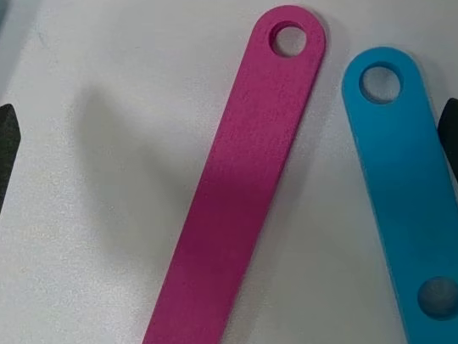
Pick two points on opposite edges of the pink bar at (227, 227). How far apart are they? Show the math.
Physical size ≈ 1.8 cm
Endpoints: (188, 214), (258, 238)
Size in pixels = √((258 − 188)² + (238 − 214)²) = 74 px
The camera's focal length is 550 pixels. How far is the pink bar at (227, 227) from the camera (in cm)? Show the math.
Distance from the camera = focal length × physical size ÷ size in pixels = 550 × 1.8 ÷ 74 = 13.4 cm
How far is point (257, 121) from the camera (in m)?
0.136
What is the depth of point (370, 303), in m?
0.134
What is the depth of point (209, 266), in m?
0.137
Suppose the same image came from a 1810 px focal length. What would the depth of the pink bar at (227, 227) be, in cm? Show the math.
Distance from the camera = focal length × physical size ÷ size in pixels = 1810 × 1.8 ÷ 74 = 44.0 cm
